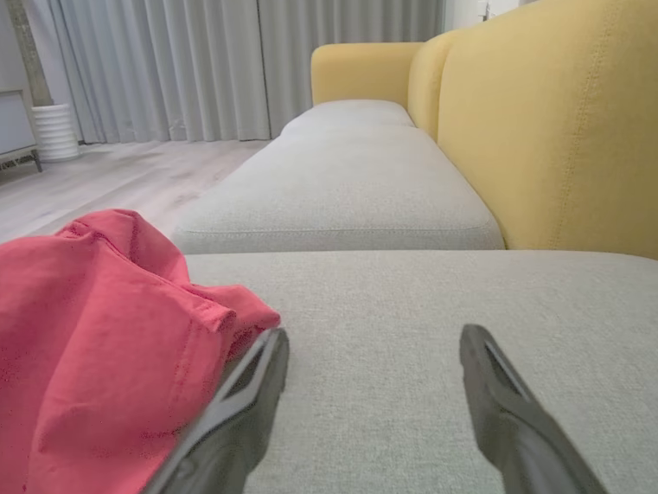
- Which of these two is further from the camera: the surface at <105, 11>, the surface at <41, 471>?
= surface at <105, 11>
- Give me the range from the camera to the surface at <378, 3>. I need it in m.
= 3.52
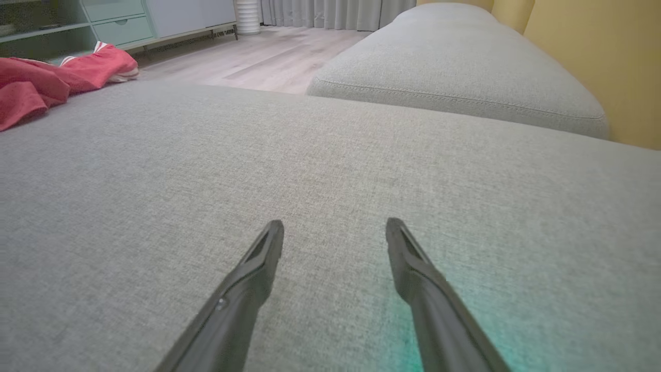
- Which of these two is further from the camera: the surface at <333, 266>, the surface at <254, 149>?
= surface at <254, 149>
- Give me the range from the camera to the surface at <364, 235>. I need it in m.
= 0.13
